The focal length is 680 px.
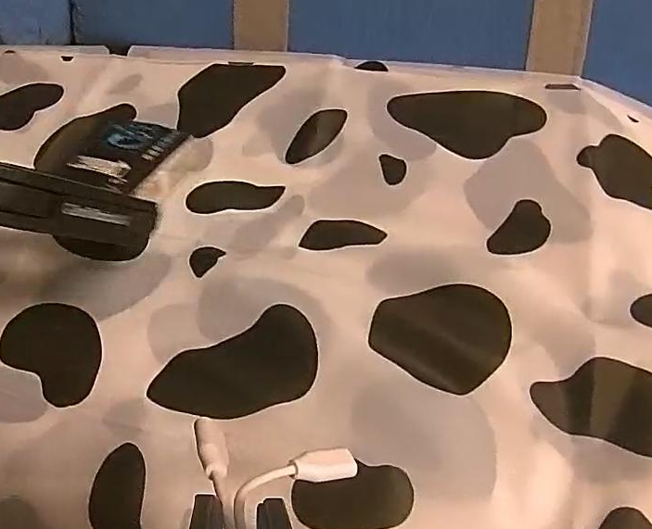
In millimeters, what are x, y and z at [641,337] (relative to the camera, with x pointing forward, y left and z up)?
(333, -164, -33)

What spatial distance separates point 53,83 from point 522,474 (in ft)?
1.524

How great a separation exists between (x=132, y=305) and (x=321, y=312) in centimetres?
10.3

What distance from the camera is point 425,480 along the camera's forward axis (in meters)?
0.268

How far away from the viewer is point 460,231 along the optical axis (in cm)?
39.6

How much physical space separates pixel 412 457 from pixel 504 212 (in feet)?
0.578

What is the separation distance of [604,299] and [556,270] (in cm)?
3.1

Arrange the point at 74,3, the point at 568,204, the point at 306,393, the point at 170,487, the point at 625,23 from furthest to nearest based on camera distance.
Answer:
the point at 74,3 > the point at 625,23 > the point at 568,204 > the point at 306,393 > the point at 170,487

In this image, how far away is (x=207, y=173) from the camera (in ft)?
1.517

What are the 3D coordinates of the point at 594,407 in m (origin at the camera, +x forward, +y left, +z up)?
(0.306, -0.127, -0.063)

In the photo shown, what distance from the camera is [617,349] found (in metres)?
0.326

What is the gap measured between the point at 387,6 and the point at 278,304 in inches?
10.05

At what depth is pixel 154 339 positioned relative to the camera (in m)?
0.346

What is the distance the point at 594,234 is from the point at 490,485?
0.172 m

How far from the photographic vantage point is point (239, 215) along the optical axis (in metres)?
0.426

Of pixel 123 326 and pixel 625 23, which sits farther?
pixel 625 23

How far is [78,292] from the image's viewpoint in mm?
373

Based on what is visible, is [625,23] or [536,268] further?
[625,23]

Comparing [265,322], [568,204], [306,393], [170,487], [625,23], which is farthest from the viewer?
[625,23]

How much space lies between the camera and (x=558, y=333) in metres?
0.339

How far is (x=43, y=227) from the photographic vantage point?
23.0cm

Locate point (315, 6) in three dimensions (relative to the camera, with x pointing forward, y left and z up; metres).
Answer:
(0.499, 0.004, 0.194)

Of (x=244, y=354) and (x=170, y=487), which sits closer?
(x=170, y=487)
